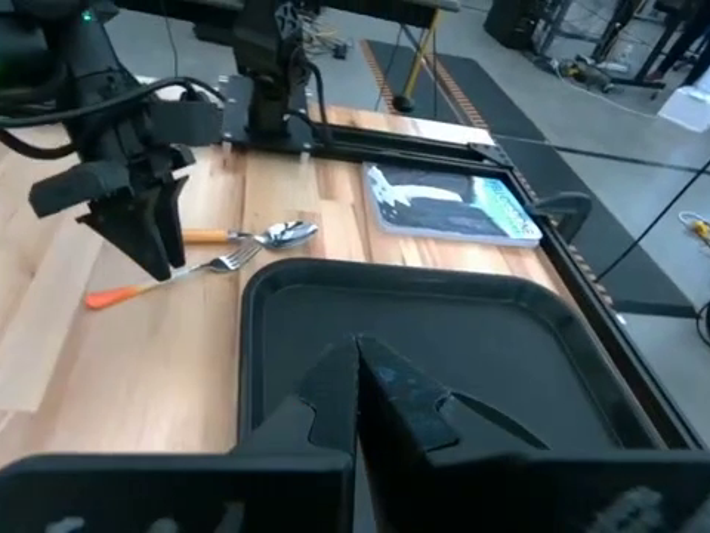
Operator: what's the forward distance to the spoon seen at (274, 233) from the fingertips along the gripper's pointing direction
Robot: 43.2 centimeters
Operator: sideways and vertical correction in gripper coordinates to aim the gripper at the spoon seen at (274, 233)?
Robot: 5.6 centimeters left, 9.8 centimeters down
